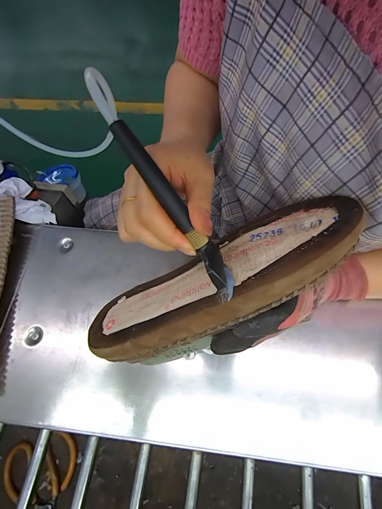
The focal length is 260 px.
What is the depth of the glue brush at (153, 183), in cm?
17.9
